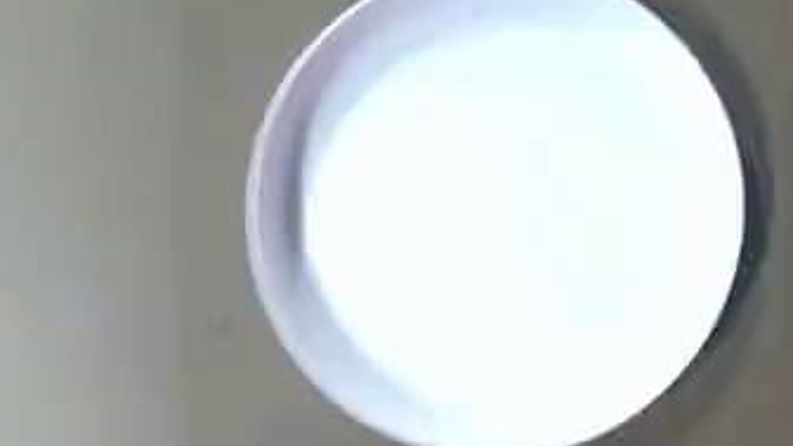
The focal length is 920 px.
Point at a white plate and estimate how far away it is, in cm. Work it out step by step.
Pixel: (494, 192)
Endpoints: (246, 208), (742, 208)
Span in the image = 742 - 246 = 496 px
True span ≈ 18.9 cm
Depth = focal length · true span / span in the image = 920 · 18.9 / 496 = 35.1 cm
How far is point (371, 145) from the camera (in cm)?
35.7
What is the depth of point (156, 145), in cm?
36.2
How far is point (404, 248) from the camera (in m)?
0.36
